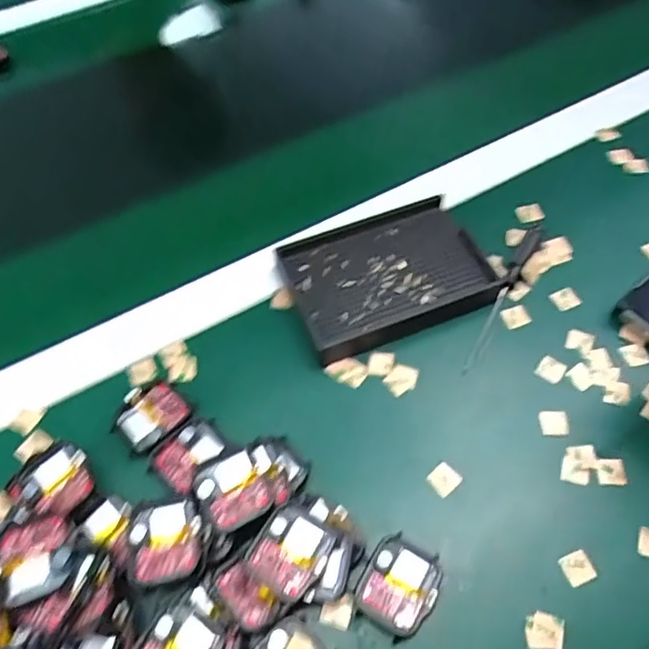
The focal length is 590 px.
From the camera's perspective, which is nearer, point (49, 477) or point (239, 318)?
point (49, 477)

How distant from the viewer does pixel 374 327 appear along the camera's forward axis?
0.40 meters

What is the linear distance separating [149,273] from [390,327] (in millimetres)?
275

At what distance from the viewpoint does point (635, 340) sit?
1.307 feet

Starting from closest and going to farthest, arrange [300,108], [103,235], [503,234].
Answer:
[503,234] → [103,235] → [300,108]

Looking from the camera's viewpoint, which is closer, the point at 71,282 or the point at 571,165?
the point at 571,165

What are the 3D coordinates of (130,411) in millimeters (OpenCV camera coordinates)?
(-121, 54, 368)

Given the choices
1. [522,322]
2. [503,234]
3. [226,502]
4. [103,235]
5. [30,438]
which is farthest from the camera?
[103,235]

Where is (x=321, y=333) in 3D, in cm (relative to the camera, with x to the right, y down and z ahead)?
(-0.2, 0.6, 39.3)

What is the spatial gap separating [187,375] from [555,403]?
23.9 cm

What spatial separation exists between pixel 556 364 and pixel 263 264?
0.702 ft

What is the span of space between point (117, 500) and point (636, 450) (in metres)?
0.31

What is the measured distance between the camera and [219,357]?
1.294 ft

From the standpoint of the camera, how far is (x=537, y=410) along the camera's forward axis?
374 mm

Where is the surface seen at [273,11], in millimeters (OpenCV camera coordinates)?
(-60, -369, 695)

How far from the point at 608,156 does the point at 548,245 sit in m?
0.12

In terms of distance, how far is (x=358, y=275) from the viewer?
416 millimetres

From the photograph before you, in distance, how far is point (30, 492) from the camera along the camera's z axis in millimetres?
335

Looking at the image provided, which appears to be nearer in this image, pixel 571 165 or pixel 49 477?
pixel 49 477

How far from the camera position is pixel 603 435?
0.37 m

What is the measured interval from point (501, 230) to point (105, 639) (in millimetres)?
371

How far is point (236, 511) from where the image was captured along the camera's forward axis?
0.32 metres

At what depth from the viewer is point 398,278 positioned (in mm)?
412
